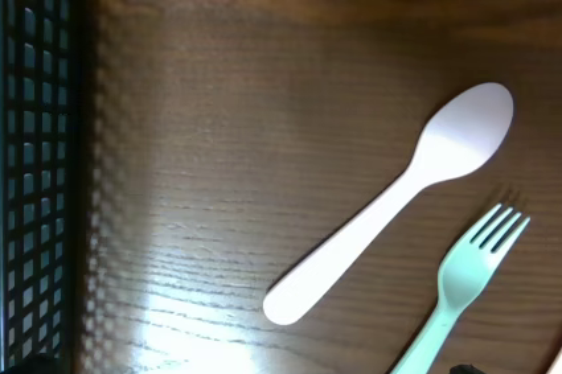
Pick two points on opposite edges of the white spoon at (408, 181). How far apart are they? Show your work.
True span ≈ 15.9 cm
Opposite edges: (263, 306), (510, 95)
Span in the image = √((510 - 263)² + (306 - 95)²) = 325 px
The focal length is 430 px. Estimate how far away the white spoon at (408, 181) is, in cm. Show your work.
Distance from the camera = focal length × true span / span in the image = 430 × 15.9 / 325 = 21.0 cm
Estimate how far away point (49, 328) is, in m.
0.21
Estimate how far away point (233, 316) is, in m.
0.24
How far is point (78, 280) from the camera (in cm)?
24.0
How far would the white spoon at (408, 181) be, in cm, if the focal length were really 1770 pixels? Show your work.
Distance from the camera = focal length × true span / span in the image = 1770 × 15.9 / 325 = 86.6 cm
